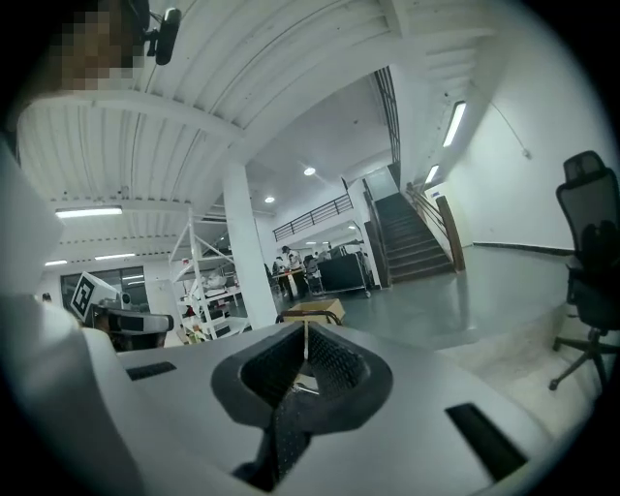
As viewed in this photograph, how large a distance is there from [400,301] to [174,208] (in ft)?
13.390

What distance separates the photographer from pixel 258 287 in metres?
1.554

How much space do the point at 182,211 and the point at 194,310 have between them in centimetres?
209.5

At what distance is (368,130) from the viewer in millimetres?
4737

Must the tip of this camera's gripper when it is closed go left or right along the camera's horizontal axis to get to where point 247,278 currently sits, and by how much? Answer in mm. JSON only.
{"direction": "left", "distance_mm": 631}

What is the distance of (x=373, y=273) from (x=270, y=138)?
2690 mm

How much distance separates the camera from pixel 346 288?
8.261ft

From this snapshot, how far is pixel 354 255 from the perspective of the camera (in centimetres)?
239.6

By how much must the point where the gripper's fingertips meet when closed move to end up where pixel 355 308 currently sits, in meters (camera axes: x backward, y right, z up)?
(-1.913, 0.715, -0.792)

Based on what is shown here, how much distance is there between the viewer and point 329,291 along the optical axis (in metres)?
2.725

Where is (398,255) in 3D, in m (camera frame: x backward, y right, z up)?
(-2.929, 2.023, -0.092)

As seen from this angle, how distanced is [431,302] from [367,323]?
0.797m

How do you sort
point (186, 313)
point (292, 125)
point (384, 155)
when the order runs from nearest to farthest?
1. point (292, 125)
2. point (186, 313)
3. point (384, 155)

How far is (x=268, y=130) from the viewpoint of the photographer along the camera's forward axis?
1.350m

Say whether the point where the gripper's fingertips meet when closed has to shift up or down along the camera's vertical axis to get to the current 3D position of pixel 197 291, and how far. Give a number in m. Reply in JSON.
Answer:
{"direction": "down", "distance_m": 0.355}

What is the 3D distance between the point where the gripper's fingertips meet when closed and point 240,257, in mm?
1585

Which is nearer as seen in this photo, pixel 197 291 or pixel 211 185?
pixel 197 291

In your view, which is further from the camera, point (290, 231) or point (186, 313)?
point (290, 231)

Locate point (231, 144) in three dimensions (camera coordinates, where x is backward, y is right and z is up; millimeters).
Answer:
(-1595, -1020, 1434)

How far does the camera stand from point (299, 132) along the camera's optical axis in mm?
4311

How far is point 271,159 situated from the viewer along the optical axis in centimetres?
524.4

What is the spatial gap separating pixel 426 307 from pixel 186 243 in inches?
123.93

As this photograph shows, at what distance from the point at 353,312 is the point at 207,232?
2237 millimetres

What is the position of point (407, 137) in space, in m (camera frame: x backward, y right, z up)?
(-2.035, 1.897, 2.156)

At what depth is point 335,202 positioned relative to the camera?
7337 mm

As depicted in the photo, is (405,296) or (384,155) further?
(384,155)

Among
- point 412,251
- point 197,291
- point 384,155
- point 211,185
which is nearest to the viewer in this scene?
point 197,291
